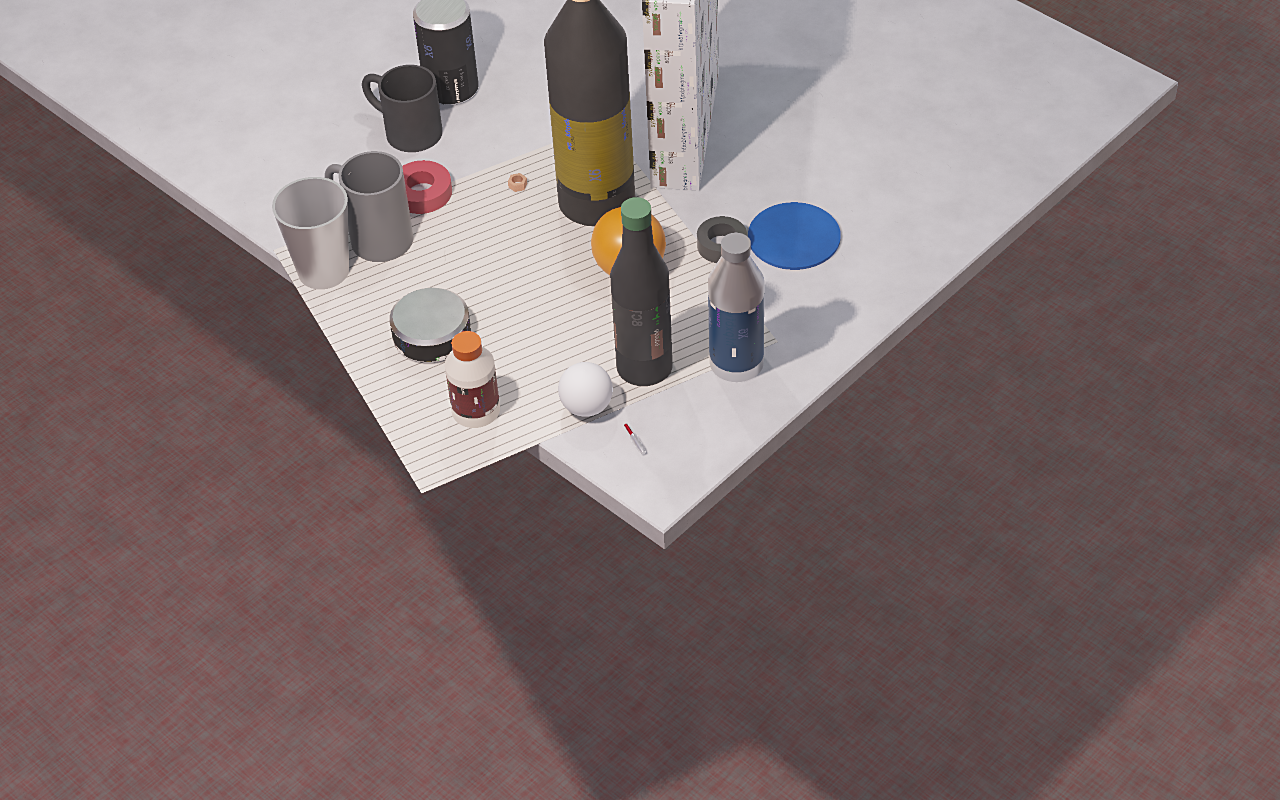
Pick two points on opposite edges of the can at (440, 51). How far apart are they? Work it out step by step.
Actual span ≈ 6.4 cm
Edge pixels: (418, 54), (473, 48)
Span in the image = √((473 - 418)² + (54 - 48)²) = 55 px
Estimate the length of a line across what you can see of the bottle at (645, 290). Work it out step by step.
Actual span ≈ 5.9 cm
Edge pixels: (611, 293), (669, 289)
Span in the image = √((669 - 611)² + (293 - 289)²) = 58 px
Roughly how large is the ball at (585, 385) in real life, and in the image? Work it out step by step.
Actual span ≈ 5.5 cm
Edge pixels: (585, 362), (585, 416)
Span in the image = 416 - 362 = 54 px
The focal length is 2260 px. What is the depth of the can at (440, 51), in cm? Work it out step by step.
Distance from the camera = focal length · actual span / span in the image = 2260 · 6.4 / 55 = 263.0 cm
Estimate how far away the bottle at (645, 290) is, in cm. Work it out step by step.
Distance from the camera = focal length · actual span / span in the image = 2260 · 5.9 / 58 = 229.9 cm
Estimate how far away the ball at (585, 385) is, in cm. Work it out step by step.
Distance from the camera = focal length · actual span / span in the image = 2260 · 5.5 / 54 = 230.2 cm
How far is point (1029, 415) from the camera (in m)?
3.418
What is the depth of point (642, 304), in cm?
229.0
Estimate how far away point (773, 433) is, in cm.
233.4
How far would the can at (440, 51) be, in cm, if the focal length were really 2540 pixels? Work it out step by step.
Distance from the camera = focal length · actual span / span in the image = 2540 · 6.4 / 55 = 295.6 cm
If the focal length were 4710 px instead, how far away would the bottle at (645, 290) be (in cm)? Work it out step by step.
Distance from the camera = focal length · actual span / span in the image = 4710 · 5.9 / 58 = 479.1 cm
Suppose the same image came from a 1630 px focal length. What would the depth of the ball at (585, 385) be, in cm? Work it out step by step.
Distance from the camera = focal length · actual span / span in the image = 1630 · 5.5 / 54 = 166.0 cm
